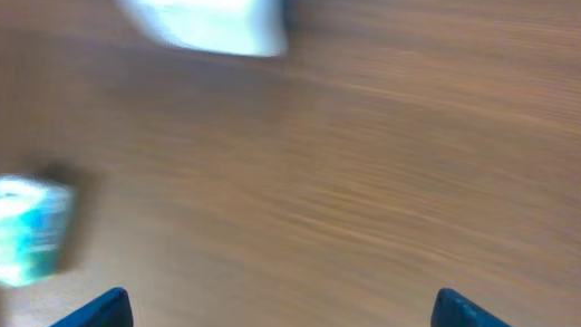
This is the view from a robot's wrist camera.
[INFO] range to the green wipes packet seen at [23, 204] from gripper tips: 252 millimeters
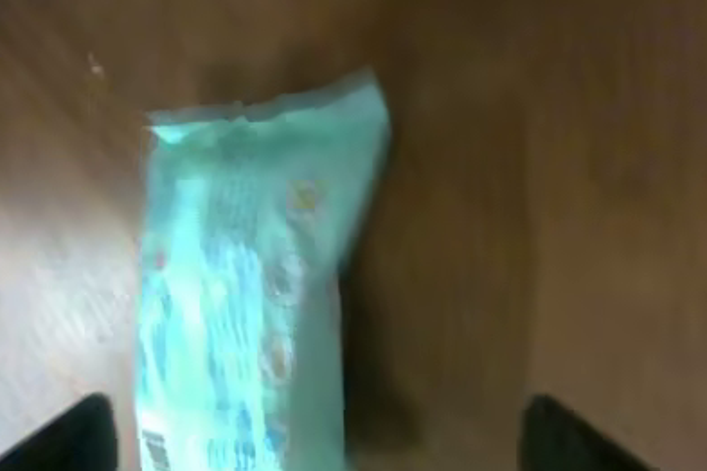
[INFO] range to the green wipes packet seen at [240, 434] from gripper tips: 60 millimeters
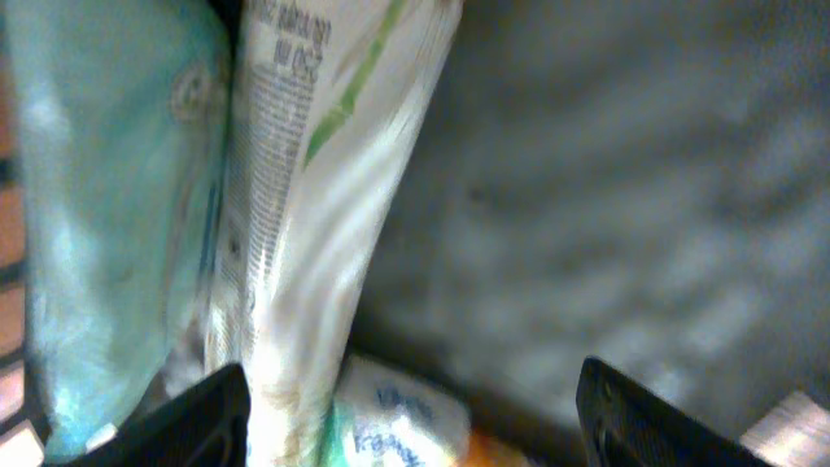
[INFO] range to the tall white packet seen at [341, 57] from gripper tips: 79 millimeters
